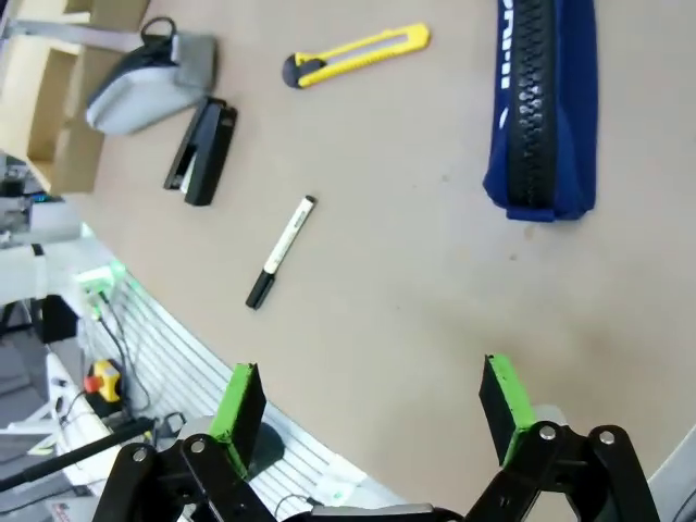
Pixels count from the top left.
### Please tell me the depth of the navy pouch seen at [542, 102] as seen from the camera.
Approx. 181 mm

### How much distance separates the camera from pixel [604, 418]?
Approx. 261 mm

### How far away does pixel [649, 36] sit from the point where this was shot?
Approx. 201 mm

